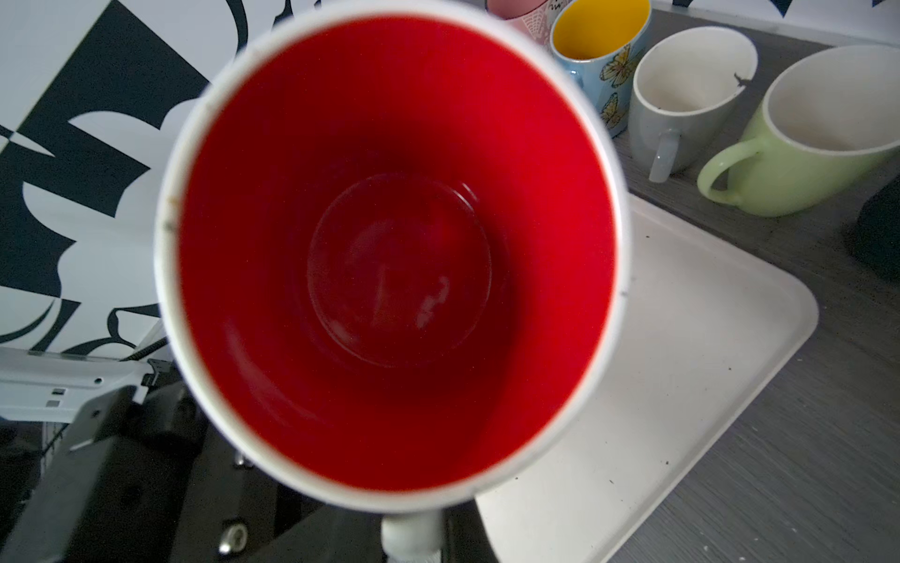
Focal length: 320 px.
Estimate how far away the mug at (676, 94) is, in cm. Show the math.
True span ≈ 8.1 cm
Endpoints: (636, 70), (723, 124)
Span in pixels = sqrt((723 - 636)^2 + (124 - 70)^2) = 102 px
Distance from the camera = focal length * true span / span in pixels = 320 * 8.1 / 102 = 25.4 cm
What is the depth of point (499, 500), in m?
0.32
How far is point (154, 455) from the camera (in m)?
0.09
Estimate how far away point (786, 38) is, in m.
0.33
